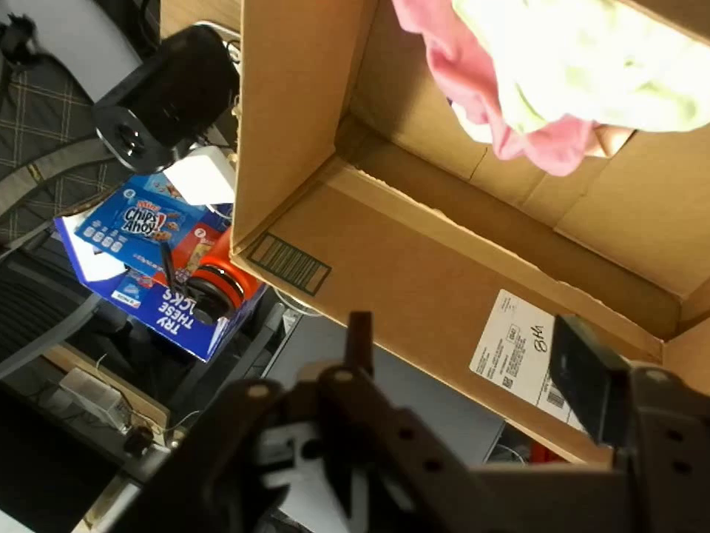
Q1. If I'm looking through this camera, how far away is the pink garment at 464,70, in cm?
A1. 42.2 centimetres

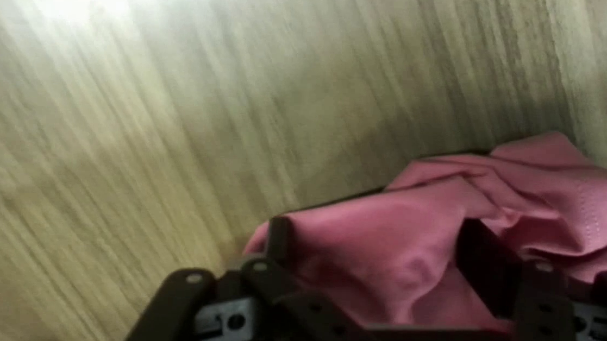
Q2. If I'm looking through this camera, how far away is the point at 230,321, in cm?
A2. 11.3 centimetres

